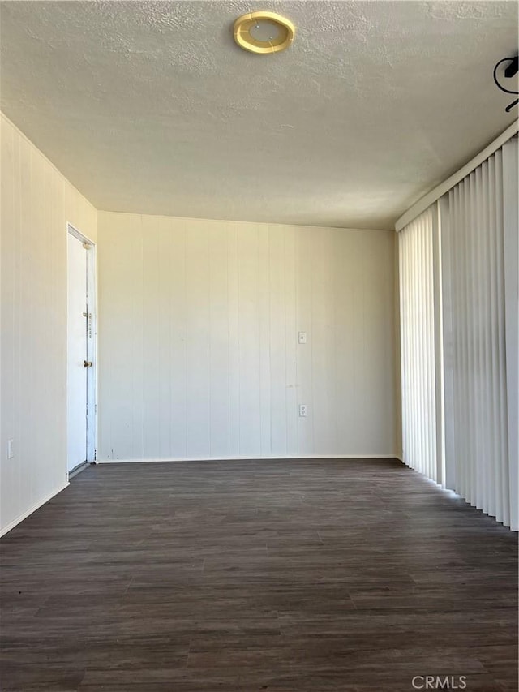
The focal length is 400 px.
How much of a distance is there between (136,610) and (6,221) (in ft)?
7.67

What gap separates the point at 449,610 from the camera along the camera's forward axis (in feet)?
5.75

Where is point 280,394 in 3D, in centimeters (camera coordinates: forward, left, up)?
(445, -24, -54)

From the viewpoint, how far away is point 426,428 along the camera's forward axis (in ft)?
12.3

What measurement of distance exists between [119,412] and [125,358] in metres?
0.57

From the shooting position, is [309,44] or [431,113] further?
[431,113]

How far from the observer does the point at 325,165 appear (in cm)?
301

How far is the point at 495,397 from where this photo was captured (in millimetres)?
2693

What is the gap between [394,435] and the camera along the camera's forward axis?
14.9ft

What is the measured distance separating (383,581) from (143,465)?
2792 mm

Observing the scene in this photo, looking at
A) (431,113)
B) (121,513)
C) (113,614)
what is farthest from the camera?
(121,513)

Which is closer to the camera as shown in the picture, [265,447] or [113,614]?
[113,614]

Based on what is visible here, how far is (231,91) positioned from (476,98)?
134 centimetres

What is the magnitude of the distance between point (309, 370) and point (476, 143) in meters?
2.58

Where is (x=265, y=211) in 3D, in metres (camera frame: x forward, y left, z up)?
(4.04, -0.06, 1.34)

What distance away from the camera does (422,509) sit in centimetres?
294

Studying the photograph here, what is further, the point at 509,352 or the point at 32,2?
the point at 509,352

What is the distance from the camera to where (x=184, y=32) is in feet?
5.72

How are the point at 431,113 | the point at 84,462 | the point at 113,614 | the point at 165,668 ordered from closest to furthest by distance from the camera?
1. the point at 165,668
2. the point at 113,614
3. the point at 431,113
4. the point at 84,462

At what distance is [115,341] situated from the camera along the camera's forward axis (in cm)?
424

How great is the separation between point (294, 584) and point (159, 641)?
26.7 inches

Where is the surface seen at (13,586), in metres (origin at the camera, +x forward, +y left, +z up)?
(1.94, 1.18, -1.16)

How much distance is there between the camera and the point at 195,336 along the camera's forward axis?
4.34 metres
